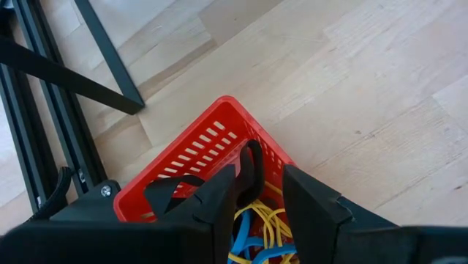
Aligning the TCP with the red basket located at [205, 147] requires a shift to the left.
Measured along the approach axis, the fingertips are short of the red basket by seven centimetres.
